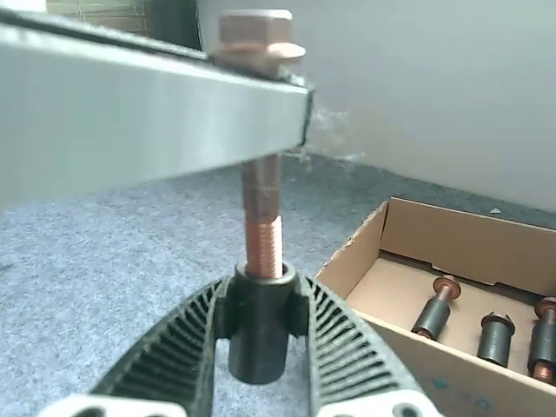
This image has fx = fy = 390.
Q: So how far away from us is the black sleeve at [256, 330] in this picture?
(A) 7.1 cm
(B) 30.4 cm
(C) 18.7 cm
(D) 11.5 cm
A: D
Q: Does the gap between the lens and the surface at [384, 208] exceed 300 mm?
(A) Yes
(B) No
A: A
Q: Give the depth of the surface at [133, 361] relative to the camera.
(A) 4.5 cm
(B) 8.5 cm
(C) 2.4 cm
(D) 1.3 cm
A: B
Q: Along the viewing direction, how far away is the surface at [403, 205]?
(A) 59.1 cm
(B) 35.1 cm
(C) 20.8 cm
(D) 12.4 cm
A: B
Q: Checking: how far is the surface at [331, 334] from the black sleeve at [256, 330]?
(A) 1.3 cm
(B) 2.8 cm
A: B
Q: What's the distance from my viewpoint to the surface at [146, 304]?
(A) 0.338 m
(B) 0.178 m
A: A
